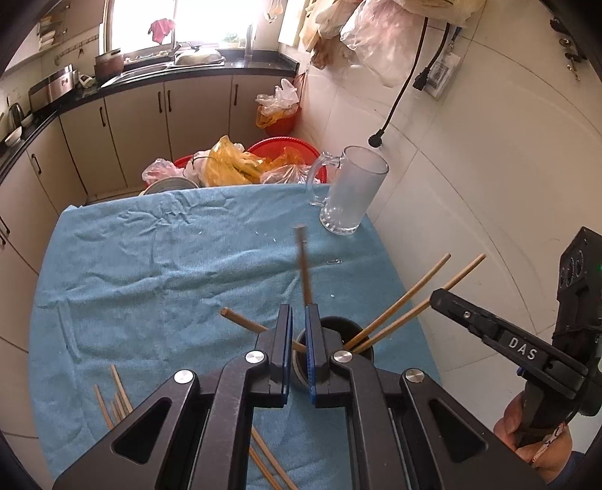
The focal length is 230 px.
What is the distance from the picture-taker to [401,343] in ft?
1.081

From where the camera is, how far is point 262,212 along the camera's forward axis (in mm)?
425

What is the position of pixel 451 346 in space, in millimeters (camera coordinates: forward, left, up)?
(403, -339, -213)

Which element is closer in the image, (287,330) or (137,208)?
(287,330)

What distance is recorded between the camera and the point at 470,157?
318 millimetres

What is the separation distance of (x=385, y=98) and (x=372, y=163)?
0.303 metres

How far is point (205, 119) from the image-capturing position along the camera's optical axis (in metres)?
1.069

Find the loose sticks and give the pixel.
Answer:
(121,408)

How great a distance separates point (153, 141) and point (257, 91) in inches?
26.20

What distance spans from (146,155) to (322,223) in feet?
4.230

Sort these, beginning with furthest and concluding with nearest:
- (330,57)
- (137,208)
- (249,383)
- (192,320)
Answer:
(330,57) → (137,208) → (192,320) → (249,383)

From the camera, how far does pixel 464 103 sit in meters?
0.286

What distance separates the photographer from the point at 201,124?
1.088 metres

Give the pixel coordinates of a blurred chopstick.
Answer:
[301, 264]

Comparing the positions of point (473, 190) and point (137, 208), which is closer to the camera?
point (473, 190)

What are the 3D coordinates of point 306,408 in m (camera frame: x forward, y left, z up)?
(0.251, -0.009, -0.203)

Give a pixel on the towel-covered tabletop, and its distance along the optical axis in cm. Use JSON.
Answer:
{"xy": [150, 271], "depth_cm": 30.7}

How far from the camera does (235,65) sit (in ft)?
3.013

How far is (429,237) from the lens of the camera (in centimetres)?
45.7

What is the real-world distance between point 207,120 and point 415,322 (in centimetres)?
133.4
